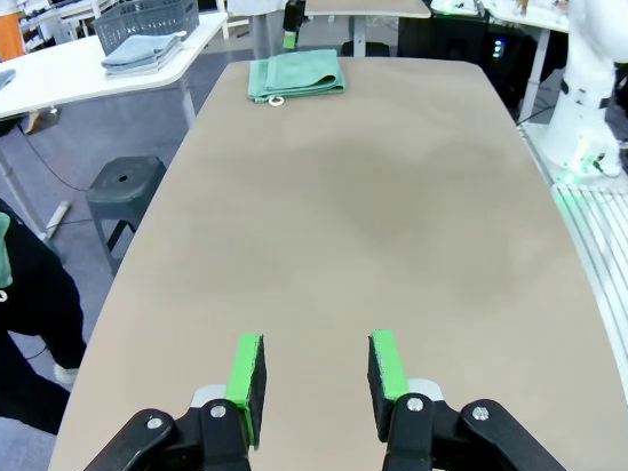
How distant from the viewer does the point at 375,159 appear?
0.623m

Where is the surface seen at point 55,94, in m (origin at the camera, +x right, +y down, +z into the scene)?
(-0.720, -0.398, 0.957)

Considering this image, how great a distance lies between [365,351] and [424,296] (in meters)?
0.096

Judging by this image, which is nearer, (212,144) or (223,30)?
(212,144)

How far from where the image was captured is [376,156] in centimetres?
62.9

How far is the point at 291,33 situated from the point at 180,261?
539 mm

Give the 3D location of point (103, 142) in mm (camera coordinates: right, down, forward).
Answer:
(-1357, -607, 2405)

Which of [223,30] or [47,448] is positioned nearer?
[47,448]

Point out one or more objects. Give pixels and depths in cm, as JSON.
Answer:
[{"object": "basket", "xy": [159, 15], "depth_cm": 104.3}]

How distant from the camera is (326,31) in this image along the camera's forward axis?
10.994 feet

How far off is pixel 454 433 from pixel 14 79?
165.1cm

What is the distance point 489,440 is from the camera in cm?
8.5

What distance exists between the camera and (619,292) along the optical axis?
584 mm

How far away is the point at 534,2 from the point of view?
5.810 feet

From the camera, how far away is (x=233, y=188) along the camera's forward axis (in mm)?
594

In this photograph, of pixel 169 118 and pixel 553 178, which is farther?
pixel 169 118

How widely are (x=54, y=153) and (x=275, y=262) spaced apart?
2.612m

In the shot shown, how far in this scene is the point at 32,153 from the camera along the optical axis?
2427 millimetres
